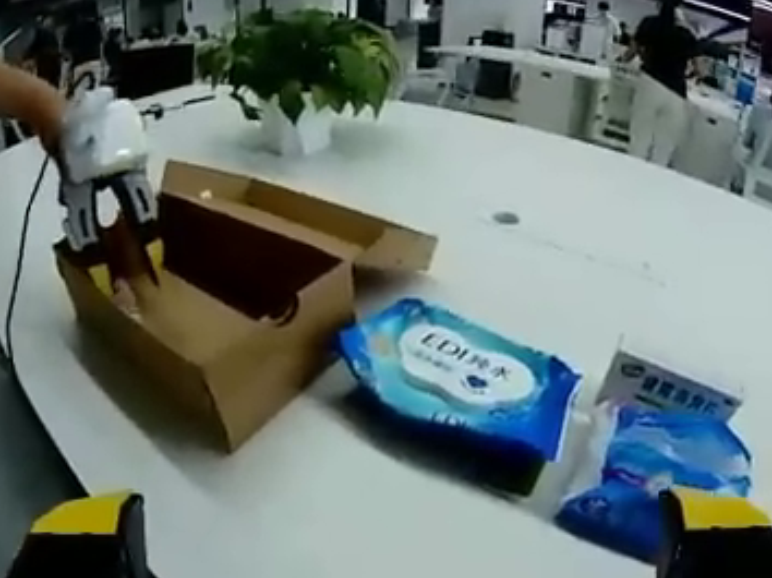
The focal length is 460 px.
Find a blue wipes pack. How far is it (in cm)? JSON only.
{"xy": [432, 365], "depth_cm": 33.8}
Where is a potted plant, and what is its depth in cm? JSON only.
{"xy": [297, 66], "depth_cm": 71.6}
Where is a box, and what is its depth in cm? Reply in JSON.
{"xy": [258, 260], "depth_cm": 42.8}
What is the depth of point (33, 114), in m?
0.303
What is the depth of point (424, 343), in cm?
36.4
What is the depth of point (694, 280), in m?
0.536
